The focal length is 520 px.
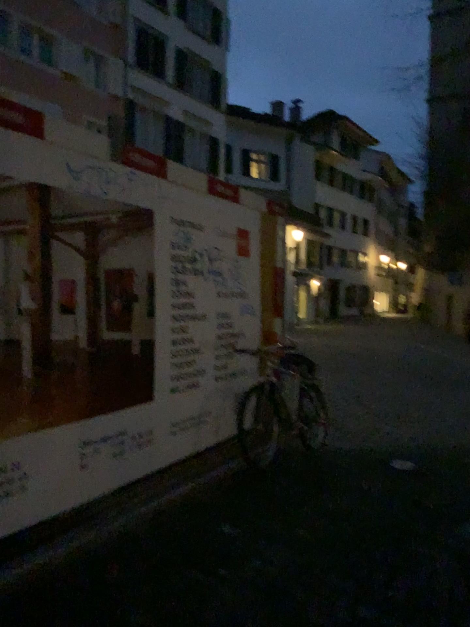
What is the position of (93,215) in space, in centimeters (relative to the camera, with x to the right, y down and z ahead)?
(-83, -54, 306)

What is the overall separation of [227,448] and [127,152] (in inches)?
98.4

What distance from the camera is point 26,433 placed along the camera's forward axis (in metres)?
2.63

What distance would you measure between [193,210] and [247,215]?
741mm

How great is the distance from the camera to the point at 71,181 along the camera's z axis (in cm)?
286

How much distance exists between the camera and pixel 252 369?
4.63 meters

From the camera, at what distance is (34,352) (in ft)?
8.71

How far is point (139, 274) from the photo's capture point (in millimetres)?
3350

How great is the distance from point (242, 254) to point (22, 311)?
7.36ft

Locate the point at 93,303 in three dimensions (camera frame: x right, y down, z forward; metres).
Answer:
(-0.82, -0.02, 3.01)

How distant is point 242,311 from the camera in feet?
14.7

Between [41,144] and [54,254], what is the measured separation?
58cm

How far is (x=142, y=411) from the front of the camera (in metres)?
3.38

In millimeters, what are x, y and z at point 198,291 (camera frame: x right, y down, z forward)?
(-274, -116, 3982)

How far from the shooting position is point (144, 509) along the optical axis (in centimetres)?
317

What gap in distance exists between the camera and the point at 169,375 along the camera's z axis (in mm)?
3676
